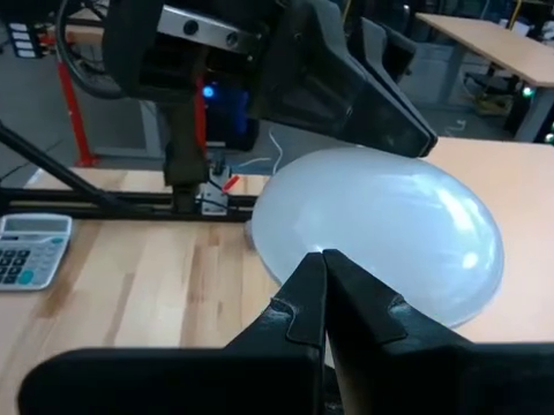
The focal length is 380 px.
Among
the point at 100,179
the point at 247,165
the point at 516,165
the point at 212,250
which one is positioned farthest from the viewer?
the point at 247,165

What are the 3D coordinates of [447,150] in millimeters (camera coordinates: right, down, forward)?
(528, -177, 1134)

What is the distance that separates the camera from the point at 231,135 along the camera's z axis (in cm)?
251.5

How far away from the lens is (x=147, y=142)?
2402mm

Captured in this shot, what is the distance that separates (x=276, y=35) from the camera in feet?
0.476

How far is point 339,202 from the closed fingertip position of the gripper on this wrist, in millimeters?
40

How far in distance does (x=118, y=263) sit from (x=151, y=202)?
0.533 feet

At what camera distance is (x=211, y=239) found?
748 millimetres

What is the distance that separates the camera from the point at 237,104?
7.868 ft

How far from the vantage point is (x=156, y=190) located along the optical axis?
33.14 inches

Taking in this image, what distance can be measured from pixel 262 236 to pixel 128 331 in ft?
1.710

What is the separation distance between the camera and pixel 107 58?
133mm

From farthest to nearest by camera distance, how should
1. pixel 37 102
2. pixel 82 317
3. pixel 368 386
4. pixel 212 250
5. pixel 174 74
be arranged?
pixel 37 102 → pixel 212 250 → pixel 82 317 → pixel 174 74 → pixel 368 386

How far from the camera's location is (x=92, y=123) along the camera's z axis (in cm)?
257.6

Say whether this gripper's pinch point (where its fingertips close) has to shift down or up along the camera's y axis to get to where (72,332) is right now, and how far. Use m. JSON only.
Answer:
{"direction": "down", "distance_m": 0.167}

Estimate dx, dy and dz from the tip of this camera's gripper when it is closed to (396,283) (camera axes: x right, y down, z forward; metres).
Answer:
(0.024, 0.008, 0.019)

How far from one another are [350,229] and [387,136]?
4.3 centimetres

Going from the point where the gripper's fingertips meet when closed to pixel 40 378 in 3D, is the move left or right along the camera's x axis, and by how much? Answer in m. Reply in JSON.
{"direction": "left", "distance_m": 0.039}

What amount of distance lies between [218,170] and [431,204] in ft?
2.520

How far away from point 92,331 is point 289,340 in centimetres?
60.7

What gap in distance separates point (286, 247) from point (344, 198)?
2.9 centimetres

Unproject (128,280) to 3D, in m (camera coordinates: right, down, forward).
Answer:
(-0.251, 0.125, 0.654)

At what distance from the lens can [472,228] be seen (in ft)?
0.453

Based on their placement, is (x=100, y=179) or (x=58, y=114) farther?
(x=58, y=114)

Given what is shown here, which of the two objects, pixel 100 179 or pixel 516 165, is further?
pixel 516 165

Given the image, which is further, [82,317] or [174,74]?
[82,317]

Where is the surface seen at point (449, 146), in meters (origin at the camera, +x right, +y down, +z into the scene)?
(0.543, -0.191, 1.151)
